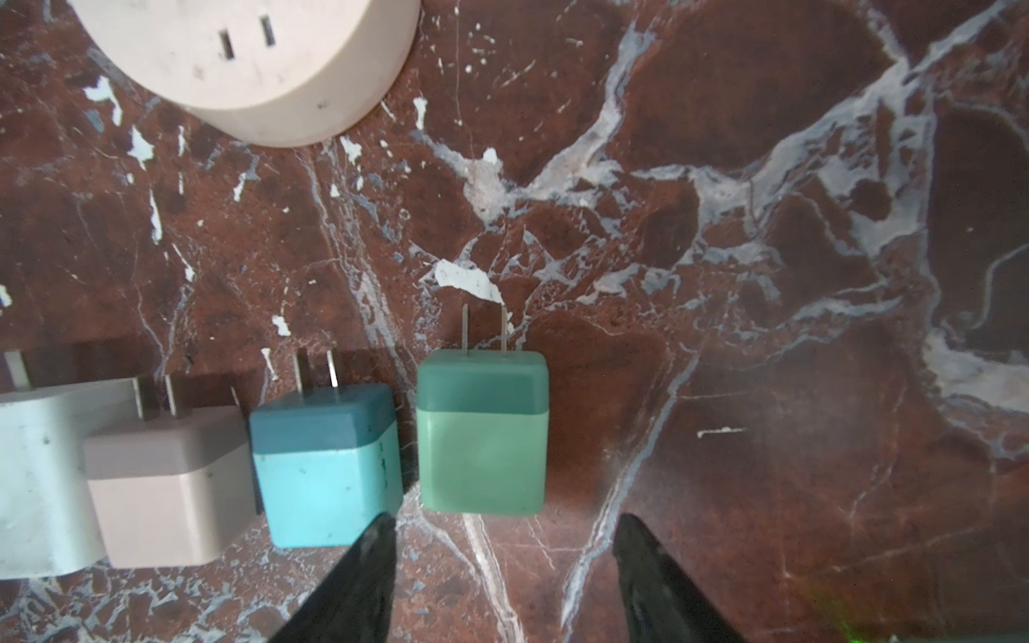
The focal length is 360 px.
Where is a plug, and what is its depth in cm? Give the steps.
Pixel: (484, 391)
Edge pixels: (417, 407), (548, 412)
Apparent size = √((548 - 417)² + (412 - 407)²) = 131 px
Actual size ≈ 4.1 cm
Depth = focal length × actual size / apparent size = 360 × 4.1 / 131 = 11.3 cm
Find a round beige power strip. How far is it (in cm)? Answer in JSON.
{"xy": [280, 70], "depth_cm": 10.4}
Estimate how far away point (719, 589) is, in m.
0.137
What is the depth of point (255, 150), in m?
0.135
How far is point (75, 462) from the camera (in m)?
0.120
